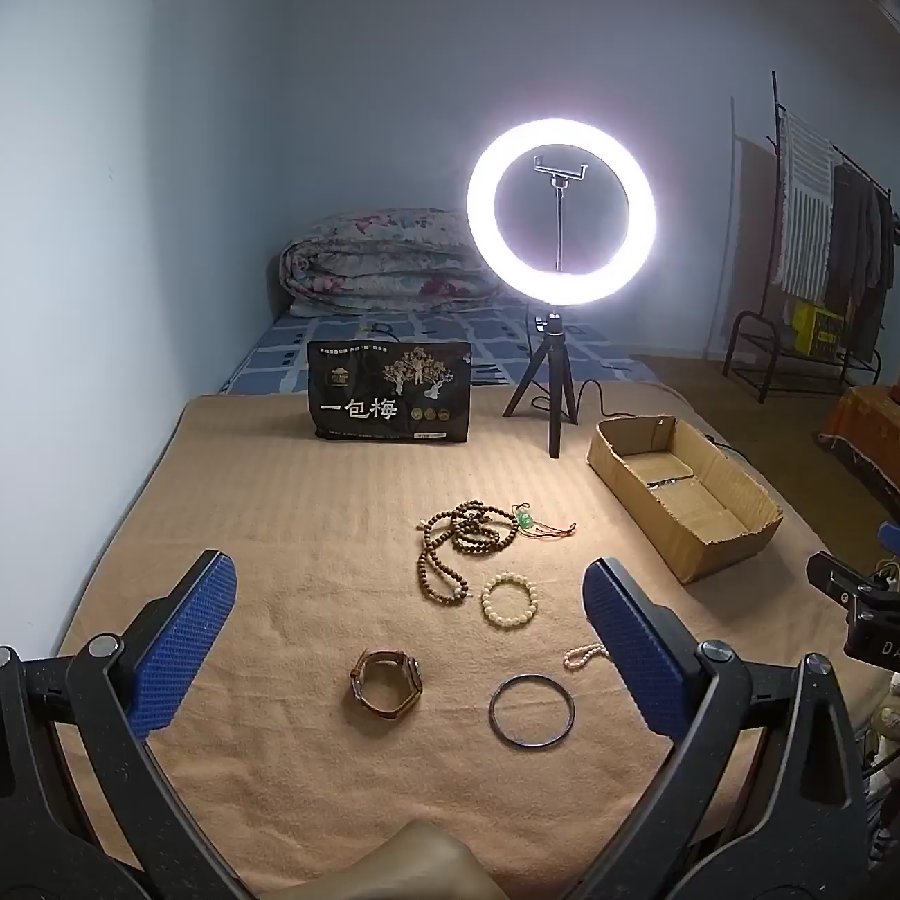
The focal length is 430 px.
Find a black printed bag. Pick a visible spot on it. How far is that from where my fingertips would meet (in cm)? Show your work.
Where the fingertips would meet: pixel (404, 548), depth ≈ 13.1 cm
Black printed bag: pixel (367, 388), depth ≈ 61.4 cm
Ahead = object depth − fingertip depth = 61.4 − 13.1 = 48.3 cm
Right of the fingertips ≈ -5.4 cm
Down from the fingertips ≈ -10.5 cm
Distance = √(ahead² + right² + down²) = √(48.3² + (-5.4)² + (-10.5)²) = 49.7 cm
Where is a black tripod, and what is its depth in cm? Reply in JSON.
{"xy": [551, 348], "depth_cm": 58.9}
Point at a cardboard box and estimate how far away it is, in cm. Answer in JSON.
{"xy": [689, 498], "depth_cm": 48.8}
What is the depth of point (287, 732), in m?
0.27
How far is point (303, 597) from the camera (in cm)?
38.9
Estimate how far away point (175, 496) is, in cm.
51.2
